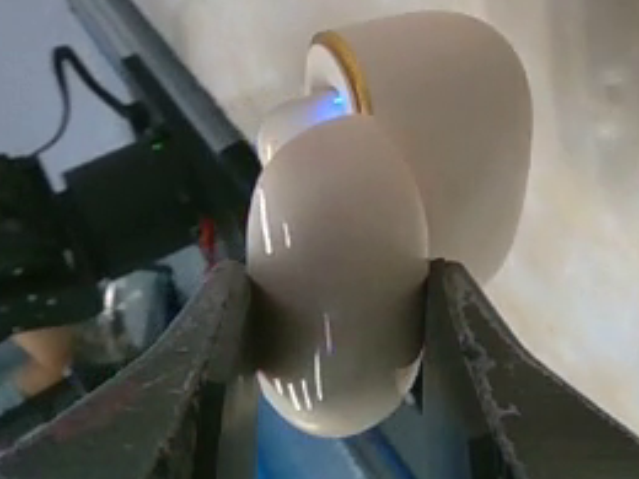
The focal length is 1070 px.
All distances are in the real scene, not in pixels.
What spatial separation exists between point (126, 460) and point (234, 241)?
442mm

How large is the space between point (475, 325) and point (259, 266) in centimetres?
3.0

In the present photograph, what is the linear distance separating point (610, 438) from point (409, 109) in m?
0.064

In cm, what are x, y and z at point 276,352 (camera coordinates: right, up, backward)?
(-0.5, -1.4, -13.6)

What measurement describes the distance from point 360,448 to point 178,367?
37.9 centimetres

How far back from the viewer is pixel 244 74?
0.394m

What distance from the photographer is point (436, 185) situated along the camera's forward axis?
144mm

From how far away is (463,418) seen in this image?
102mm

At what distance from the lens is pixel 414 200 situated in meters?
0.131

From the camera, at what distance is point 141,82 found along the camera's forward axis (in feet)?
1.926

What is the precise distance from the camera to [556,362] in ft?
0.772

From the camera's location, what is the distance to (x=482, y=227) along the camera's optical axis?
152mm

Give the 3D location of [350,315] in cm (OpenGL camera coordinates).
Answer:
(0.4, -0.9, -13.0)

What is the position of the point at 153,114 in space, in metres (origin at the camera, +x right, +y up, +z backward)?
(-0.091, 0.070, -0.588)

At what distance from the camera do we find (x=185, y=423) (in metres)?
0.092

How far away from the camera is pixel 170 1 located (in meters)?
0.457
